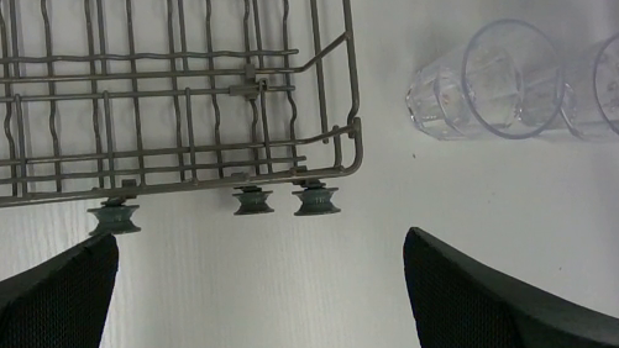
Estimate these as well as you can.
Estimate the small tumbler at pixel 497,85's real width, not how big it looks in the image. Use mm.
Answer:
Around 75mm.
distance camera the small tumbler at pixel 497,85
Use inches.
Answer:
Around 16.8in.
